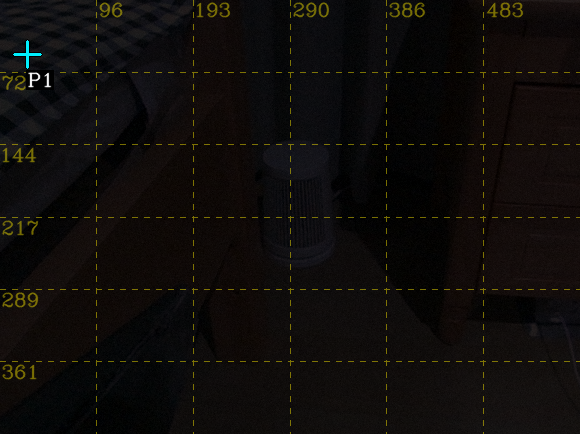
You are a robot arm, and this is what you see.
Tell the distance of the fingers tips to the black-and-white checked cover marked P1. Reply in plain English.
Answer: The gap is 309 mm.
